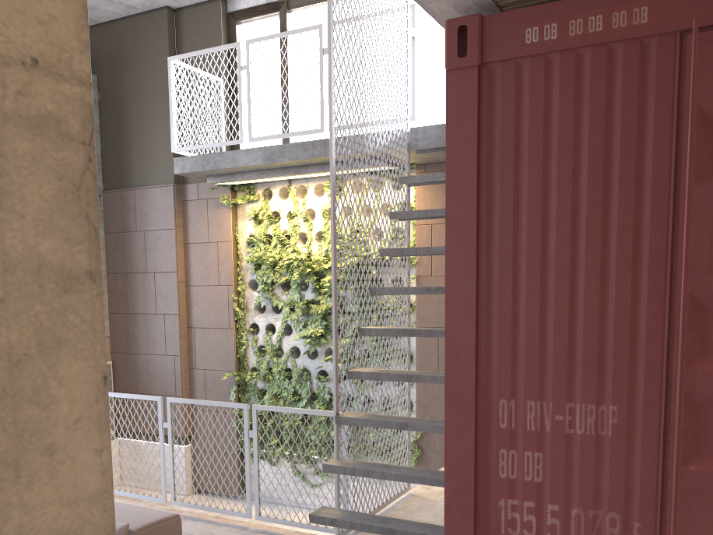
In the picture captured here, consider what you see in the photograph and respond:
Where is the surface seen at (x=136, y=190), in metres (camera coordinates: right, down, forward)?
(-2.67, -0.92, 8.45)

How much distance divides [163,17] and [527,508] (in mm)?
7111

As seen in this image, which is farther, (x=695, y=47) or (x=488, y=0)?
(x=488, y=0)

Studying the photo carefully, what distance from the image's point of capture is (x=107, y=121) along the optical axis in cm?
869

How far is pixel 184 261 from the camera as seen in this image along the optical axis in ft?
27.1

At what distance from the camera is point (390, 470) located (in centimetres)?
426

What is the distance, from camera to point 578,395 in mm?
3197

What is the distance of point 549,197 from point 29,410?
2.70 m

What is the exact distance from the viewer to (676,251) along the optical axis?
3.04m

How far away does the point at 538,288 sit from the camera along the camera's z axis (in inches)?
130

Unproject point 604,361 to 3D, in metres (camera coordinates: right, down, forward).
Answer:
(1.15, 0.44, 3.16)

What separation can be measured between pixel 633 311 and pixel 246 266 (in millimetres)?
5521

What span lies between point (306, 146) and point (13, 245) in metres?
5.54

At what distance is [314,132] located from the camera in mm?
6454

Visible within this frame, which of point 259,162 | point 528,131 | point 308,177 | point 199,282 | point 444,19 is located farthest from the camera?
point 199,282

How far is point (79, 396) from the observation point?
1.16 m

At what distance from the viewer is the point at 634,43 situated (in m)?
3.15

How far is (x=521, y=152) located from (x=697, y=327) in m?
1.13

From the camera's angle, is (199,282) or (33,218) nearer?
(33,218)

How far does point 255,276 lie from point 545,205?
510 centimetres

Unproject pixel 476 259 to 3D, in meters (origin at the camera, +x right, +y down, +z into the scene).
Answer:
(0.59, -0.03, 3.43)

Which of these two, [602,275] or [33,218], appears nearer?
[33,218]

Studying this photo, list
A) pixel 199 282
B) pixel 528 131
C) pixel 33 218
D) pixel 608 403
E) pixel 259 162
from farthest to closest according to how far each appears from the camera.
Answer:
pixel 199 282
pixel 259 162
pixel 528 131
pixel 608 403
pixel 33 218
